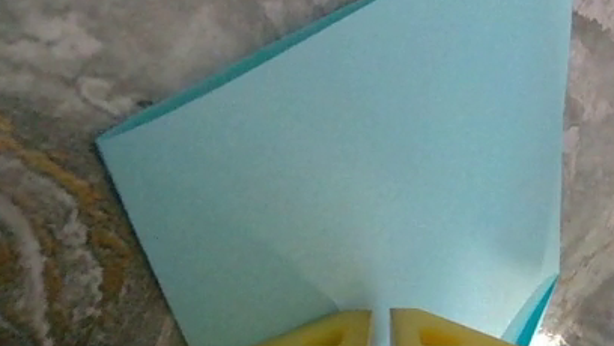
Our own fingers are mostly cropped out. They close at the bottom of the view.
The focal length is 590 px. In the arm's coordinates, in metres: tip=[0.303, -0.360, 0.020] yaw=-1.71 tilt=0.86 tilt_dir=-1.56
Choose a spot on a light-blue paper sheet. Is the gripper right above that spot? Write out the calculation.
Light-blue paper sheet: at (367, 164)
Where the gripper would land: (357, 329)
Error right in the picture ≈ 0.001 m
Error up in the picture ≈ 0.029 m
Picture right, in the arm's axes = (cos(yaw), sin(yaw)) = (cos(-1.71), sin(-1.71)) = (-0.139, -0.990)
Picture up, in the arm's axes = (-sin(yaw), cos(yaw)) = (0.990, -0.139)
Move = error right * picture right + error up * picture up = 0.001 * (-0.139, -0.990) + 0.029 * (0.990, -0.139) = (0.029, -0.005) m
Goal = tip + move = (0.303, -0.360) + (0.029, -0.005) = (0.332, -0.365) m
Length of the move = sqrt(0.029^2 + (-0.005)^2) = 0.029 m
Lined up (within 0.02 m)? 0.029 >= 0.02, so no
